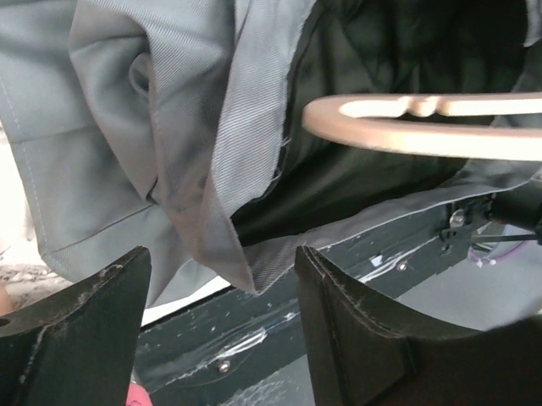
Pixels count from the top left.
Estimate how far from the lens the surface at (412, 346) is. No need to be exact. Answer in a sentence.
Along the camera's viewing axis, the surface at (412, 346) is 5 cm out.
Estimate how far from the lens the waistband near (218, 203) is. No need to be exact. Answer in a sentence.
Along the camera's viewing axis, the waistband near (218, 203) is 15 cm out.
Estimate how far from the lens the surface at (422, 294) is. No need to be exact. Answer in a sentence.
Along the camera's viewing axis, the surface at (422, 294) is 50 cm out.
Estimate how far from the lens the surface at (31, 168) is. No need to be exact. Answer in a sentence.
Along the camera's viewing axis, the surface at (31, 168) is 21 cm out.
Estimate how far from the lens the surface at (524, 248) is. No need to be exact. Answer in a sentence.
Along the camera's viewing axis, the surface at (524, 248) is 63 cm out.
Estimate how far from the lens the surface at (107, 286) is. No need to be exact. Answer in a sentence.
Along the camera's viewing axis, the surface at (107, 286) is 9 cm out.
